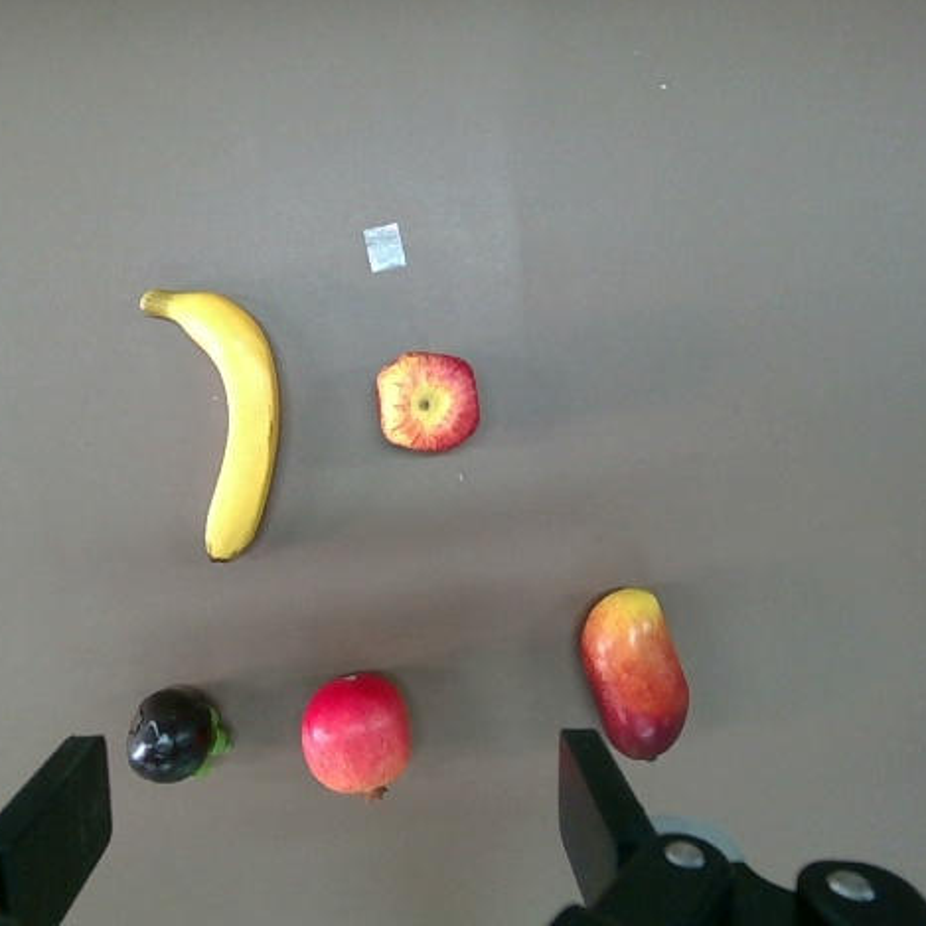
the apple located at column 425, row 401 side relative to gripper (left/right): right
